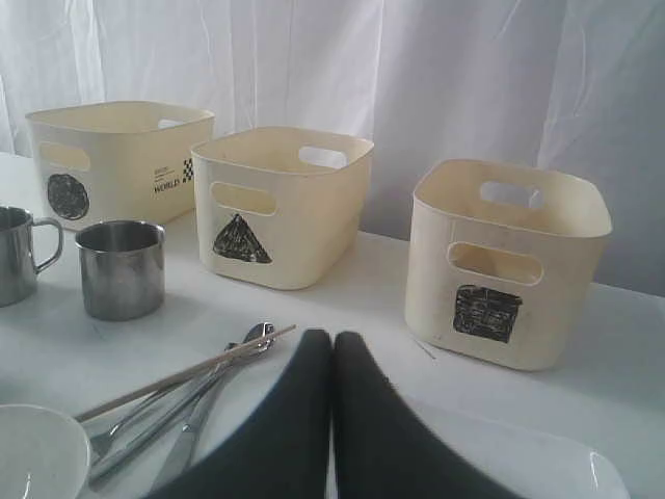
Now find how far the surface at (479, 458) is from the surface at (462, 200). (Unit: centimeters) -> about 34.3 centimeters
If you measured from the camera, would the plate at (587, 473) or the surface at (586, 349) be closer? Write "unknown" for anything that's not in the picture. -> the plate at (587, 473)
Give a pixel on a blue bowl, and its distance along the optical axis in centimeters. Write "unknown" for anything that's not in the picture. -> unknown
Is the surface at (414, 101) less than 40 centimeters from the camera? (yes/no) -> no
